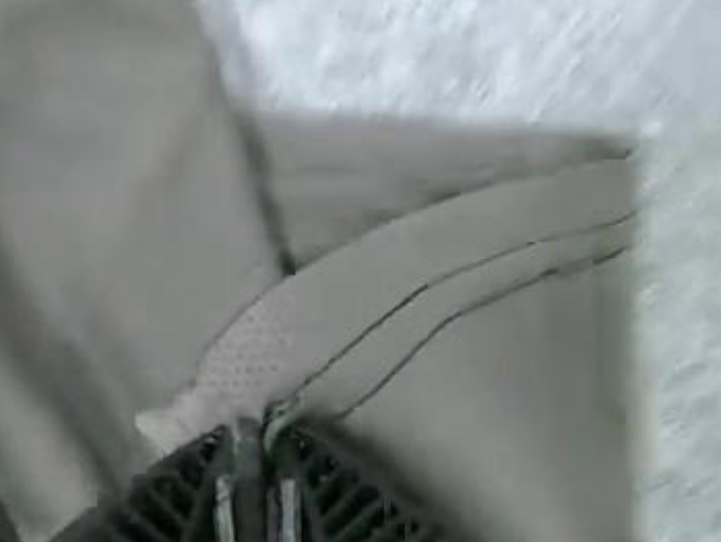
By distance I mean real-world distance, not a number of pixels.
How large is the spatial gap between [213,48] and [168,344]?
5.7 centimetres

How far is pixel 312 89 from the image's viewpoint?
182 mm

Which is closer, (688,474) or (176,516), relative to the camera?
(176,516)

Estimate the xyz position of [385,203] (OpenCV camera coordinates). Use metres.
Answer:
(0.005, -0.013, 0.184)

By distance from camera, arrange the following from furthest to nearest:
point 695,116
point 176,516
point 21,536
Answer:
point 695,116
point 21,536
point 176,516

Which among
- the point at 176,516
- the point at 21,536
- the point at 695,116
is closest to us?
the point at 176,516

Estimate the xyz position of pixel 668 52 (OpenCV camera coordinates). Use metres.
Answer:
(0.061, -0.043, 0.193)

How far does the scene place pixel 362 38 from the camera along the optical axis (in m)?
0.18

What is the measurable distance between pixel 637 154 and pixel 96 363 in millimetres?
113

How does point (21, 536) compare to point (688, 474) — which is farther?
point (688, 474)

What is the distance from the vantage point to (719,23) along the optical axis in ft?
0.64

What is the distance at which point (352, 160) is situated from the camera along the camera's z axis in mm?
183

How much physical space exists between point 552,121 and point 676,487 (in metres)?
0.08

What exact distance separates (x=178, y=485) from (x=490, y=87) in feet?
0.35

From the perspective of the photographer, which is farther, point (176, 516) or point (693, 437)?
point (693, 437)

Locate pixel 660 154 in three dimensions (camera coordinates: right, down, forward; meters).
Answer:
(0.060, -0.023, 0.193)

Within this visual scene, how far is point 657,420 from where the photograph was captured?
19.7cm

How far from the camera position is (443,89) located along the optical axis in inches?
7.31

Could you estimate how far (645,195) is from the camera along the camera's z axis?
0.19 m

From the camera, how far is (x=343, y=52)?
18.2cm

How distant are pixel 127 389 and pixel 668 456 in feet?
0.37

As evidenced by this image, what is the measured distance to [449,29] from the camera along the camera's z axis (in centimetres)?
18.5

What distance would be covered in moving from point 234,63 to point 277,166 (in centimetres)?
2.1
